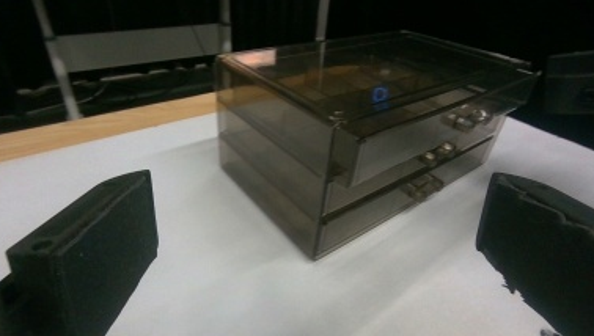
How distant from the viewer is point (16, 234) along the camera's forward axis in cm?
22.6

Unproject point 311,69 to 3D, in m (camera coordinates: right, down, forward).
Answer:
(0.011, -0.075, 0.261)

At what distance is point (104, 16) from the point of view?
5.333ft

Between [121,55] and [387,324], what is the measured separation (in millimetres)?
1679

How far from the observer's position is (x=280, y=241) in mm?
245

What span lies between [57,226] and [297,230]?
0.589 ft

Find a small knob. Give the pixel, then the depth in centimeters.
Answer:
(467, 118), 24.0 centimeters

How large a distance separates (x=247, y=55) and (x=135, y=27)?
179.0 centimetres

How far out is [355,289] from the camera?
0.22 metres

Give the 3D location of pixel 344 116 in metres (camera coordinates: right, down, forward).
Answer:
(0.025, -0.027, 0.183)

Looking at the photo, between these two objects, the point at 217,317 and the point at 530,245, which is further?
the point at 217,317

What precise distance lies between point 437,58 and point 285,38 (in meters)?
2.31

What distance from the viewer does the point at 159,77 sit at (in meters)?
2.04

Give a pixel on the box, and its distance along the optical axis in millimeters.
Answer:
[360,132], 181 millimeters

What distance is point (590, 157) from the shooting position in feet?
1.28

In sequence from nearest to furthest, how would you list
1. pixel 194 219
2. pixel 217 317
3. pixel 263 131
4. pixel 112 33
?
pixel 217 317 < pixel 263 131 < pixel 194 219 < pixel 112 33

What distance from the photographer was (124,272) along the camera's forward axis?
2.93 inches

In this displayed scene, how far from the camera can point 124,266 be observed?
0.07 metres

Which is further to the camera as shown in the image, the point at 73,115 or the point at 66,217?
the point at 73,115
